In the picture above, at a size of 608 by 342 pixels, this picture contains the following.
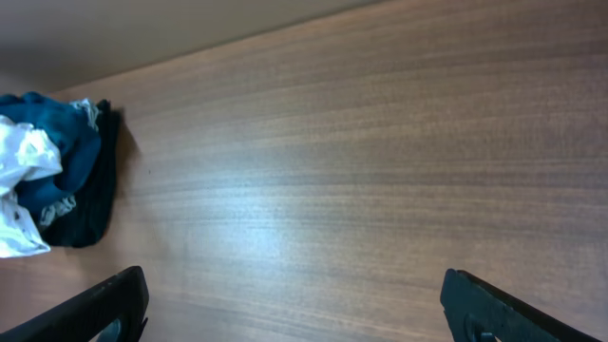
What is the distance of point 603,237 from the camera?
0.817ft

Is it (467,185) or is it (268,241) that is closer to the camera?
(467,185)

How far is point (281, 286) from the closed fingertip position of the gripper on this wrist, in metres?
0.279

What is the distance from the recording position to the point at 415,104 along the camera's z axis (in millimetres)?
338

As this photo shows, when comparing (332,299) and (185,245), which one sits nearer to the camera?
(332,299)

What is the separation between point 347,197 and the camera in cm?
34.7

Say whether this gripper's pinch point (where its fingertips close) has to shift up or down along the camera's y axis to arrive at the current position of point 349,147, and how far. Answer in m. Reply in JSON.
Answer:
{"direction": "up", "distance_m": 0.061}

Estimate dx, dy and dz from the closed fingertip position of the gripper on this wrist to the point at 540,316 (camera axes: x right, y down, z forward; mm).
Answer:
(50, -4, -31)

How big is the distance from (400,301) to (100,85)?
2.163 ft

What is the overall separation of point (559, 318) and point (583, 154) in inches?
5.54

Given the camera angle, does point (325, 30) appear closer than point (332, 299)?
No

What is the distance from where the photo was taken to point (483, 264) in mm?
279

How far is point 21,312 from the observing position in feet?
1.805

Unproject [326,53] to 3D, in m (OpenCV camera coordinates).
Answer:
(0.033, -0.152, 0.401)

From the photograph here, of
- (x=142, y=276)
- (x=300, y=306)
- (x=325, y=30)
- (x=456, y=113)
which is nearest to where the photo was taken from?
(x=142, y=276)

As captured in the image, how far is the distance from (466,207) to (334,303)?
0.542ft

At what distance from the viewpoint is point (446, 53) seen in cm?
33.6

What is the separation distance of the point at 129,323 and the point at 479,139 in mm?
322

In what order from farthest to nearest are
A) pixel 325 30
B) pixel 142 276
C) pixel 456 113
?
pixel 325 30 > pixel 456 113 > pixel 142 276

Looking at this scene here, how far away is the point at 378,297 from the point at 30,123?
1.823ft

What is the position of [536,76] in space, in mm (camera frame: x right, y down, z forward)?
(228, -91, 295)

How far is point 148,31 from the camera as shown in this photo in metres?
0.468

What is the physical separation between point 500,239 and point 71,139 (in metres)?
0.575

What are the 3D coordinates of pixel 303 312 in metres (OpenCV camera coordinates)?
(0.003, 0.156, 0.337)

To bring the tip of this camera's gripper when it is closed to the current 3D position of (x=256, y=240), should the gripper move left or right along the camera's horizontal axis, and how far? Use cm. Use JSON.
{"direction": "left", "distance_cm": 5.4}

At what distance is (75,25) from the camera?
18.08 inches

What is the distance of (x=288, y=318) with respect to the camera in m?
0.343
